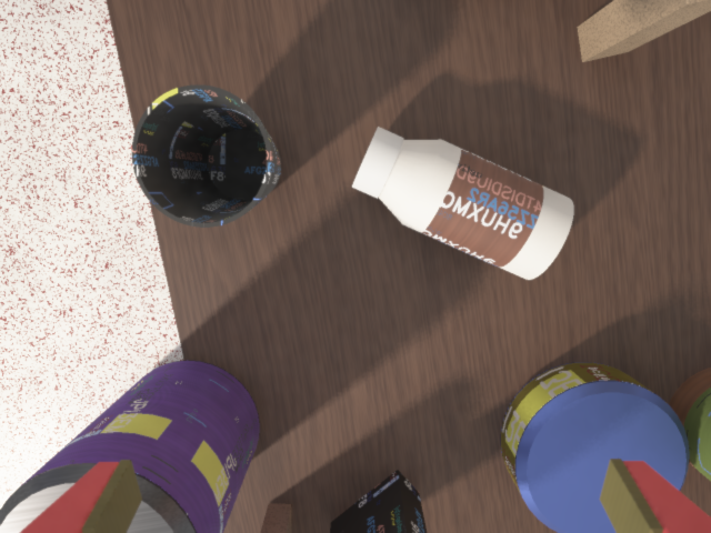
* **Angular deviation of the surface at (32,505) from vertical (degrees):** 90
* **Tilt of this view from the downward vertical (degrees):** 9
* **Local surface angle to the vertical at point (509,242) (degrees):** 64
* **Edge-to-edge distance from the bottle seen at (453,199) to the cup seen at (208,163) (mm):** 34
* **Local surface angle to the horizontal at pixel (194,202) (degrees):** 84
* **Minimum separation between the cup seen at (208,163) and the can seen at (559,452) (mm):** 164
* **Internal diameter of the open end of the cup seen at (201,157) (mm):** 48
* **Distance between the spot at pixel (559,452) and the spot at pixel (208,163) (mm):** 223
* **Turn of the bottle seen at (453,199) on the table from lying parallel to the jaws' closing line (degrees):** 25
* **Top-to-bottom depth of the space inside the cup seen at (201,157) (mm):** 68
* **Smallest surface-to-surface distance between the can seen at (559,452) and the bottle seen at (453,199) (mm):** 56
